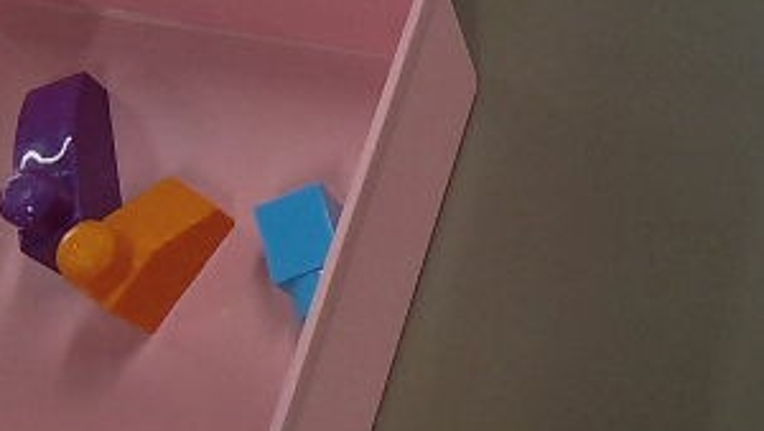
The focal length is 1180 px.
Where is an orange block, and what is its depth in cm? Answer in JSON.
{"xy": [136, 258], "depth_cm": 49.6}
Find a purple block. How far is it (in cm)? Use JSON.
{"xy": [64, 182], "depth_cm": 51.7}
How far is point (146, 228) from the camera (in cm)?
50.5
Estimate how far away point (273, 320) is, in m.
0.519
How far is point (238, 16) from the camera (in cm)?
55.9
